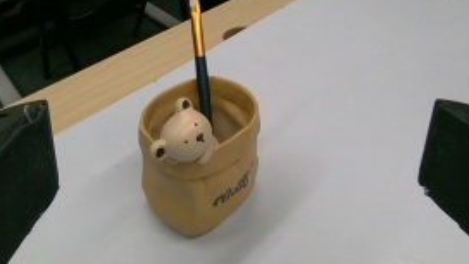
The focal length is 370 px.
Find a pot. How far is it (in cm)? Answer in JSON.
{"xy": [197, 169], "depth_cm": 21.2}
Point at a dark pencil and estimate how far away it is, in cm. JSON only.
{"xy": [199, 61], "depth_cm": 24.5}
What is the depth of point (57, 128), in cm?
36.6
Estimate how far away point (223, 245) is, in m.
0.249
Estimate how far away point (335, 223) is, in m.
0.258
